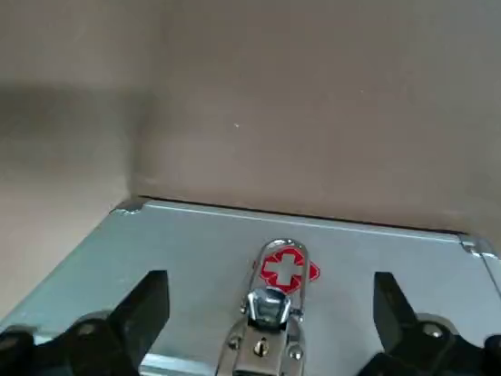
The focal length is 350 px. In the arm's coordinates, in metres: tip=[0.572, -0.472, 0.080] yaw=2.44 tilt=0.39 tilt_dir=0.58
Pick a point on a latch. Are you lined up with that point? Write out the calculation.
Latch: pixel (271, 307)
Going straight down, the gripper lands at: (296, 179)
Offset right in the image ≈ 0.000 m
Offset up in the image ≈ -0.009 m
Image right, in the arm's axes = (cos(yaw), sin(yaw)) = (cos(2.44), sin(2.44)) = (-0.764, 0.645)
Image up, in the arm's axes = (-sin(yaw), cos(yaw)) = (-0.645, -0.764)
Move = offset right × image right + offset up × image up = 0.000 × (-0.764, 0.645) + (-0.009) × (-0.645, -0.764) = (0.006, 0.007) m
Target = tip + move = (0.572, -0.472) + (0.006, 0.007) = (0.578, -0.465) m
Distance to move = √(0.006² + 0.007²) = 0.009 m
Lined up (within 0.02 m)? 0.009 < 0.02, so yes
